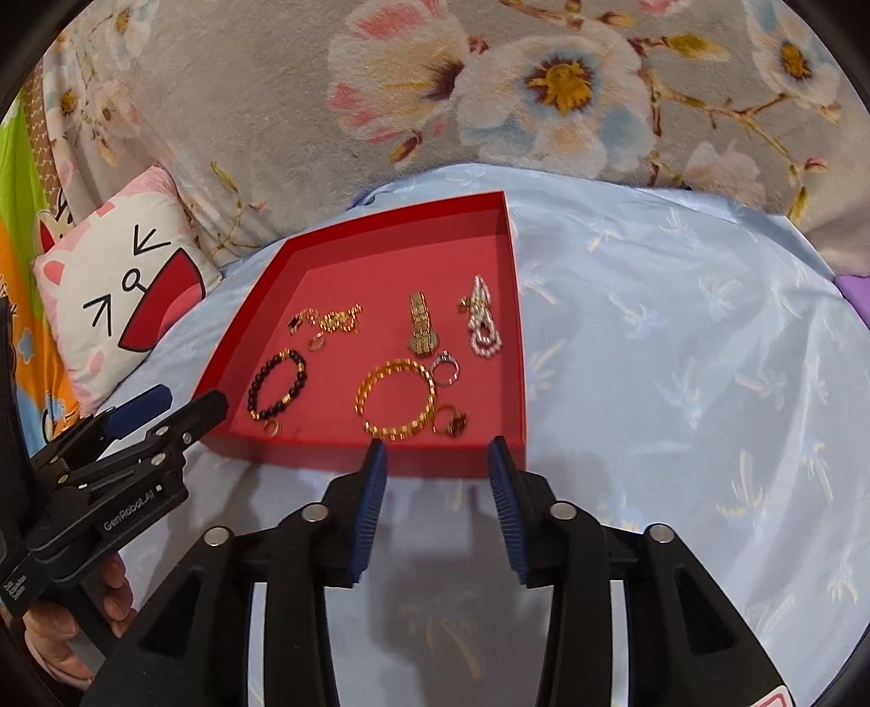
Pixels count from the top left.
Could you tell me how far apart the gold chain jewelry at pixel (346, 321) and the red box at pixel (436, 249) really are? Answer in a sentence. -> The vector from the gold chain jewelry at pixel (346, 321) to the red box at pixel (436, 249) has a length of 0.115m.
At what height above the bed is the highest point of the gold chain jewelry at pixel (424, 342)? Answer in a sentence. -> The top of the gold chain jewelry at pixel (424, 342) is 0.018m above the bed.
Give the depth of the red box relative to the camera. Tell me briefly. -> The red box is at a depth of 0.323m.
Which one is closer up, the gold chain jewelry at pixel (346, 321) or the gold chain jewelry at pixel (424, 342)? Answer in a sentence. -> The gold chain jewelry at pixel (346, 321) and the gold chain jewelry at pixel (424, 342) differ in depth, and the closer of them is the gold chain jewelry at pixel (424, 342).
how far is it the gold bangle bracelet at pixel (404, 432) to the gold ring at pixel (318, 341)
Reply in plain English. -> Straight-line distance, the gold bangle bracelet at pixel (404, 432) to the gold ring at pixel (318, 341): 0.133m.
